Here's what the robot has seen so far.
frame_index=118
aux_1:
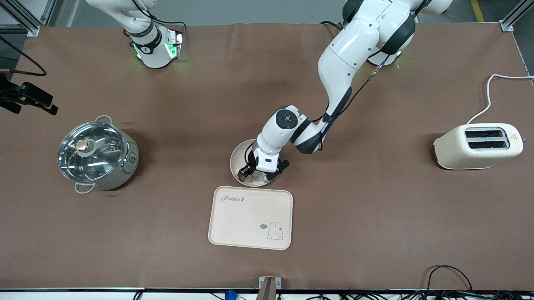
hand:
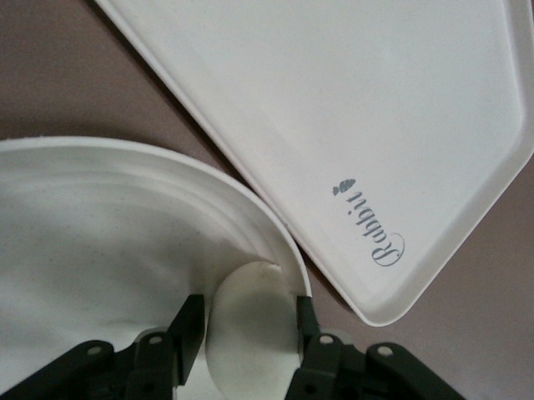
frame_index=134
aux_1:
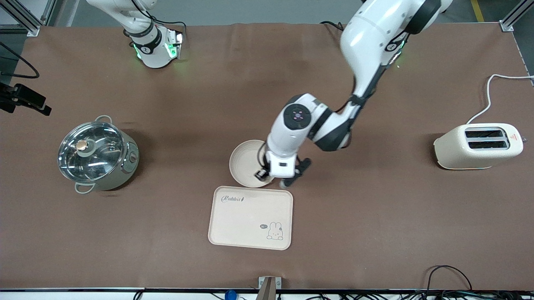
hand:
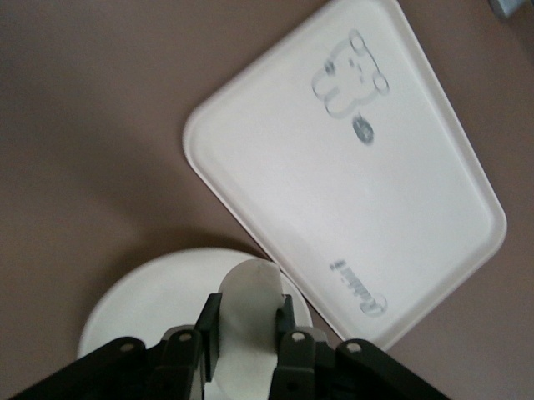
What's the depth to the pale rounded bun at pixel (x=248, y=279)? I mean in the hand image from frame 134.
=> 15.0 centimeters.
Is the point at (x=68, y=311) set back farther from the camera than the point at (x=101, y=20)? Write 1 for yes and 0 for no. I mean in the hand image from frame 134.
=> 1
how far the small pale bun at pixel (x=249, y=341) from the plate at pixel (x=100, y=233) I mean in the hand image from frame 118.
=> 7.6 centimeters.
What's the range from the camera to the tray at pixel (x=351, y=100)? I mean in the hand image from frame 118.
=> 17.2 centimeters.
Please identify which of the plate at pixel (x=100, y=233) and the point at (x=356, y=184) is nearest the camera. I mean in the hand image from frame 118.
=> The plate at pixel (x=100, y=233).
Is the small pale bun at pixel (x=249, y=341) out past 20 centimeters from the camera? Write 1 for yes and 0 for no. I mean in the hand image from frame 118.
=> 0
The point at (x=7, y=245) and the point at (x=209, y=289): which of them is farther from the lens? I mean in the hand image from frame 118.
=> The point at (x=209, y=289).
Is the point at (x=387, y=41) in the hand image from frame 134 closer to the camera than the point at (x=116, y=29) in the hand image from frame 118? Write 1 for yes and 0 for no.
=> 0
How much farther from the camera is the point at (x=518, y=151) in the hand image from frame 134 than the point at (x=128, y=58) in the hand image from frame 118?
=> 22.3 centimeters.
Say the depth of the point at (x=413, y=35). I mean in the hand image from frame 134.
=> 28.2 centimeters.
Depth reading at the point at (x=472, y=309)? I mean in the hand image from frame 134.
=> 37.5 centimeters.
